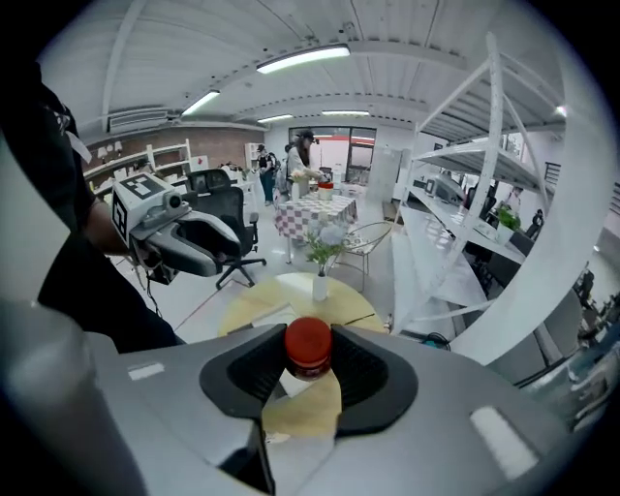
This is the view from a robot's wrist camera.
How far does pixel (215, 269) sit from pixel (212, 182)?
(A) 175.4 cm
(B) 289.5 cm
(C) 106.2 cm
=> C
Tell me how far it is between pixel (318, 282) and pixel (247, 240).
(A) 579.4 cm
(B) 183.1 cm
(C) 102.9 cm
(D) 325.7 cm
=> C
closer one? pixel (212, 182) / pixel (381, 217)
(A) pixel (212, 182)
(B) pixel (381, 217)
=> A
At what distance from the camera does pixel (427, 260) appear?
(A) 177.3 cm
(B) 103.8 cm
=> B
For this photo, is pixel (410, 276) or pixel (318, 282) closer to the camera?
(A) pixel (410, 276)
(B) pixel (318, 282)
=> B
